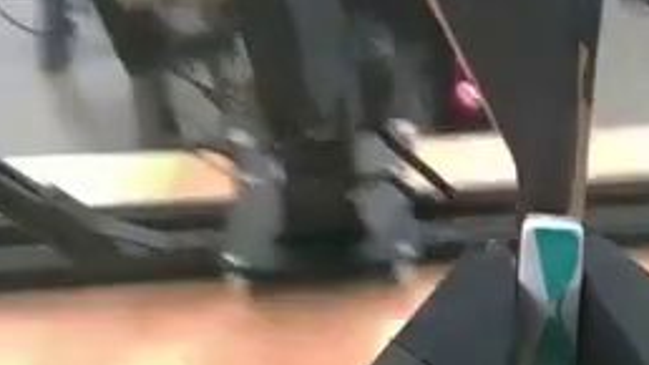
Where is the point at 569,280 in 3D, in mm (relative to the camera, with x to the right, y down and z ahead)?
(28, 11, 90)

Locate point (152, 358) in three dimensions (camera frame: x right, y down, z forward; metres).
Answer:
(-0.094, 0.098, 0.488)

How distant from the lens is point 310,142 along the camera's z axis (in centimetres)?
51.5

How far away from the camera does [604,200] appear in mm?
576

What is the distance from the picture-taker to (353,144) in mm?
522

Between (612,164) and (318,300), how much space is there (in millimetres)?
263

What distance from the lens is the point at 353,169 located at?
529 mm

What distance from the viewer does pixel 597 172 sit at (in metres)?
0.605

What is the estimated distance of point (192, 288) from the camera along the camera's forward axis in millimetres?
544

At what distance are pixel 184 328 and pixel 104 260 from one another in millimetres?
77

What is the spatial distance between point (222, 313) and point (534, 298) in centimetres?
44.2

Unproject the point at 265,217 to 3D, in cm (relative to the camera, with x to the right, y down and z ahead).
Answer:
(-3.7, 2.3, 56.4)

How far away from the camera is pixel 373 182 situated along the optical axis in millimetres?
547

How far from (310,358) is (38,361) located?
15.1 cm

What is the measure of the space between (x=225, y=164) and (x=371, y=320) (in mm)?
228

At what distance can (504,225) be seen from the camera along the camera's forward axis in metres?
0.552

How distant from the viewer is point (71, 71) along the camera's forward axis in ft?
10.056
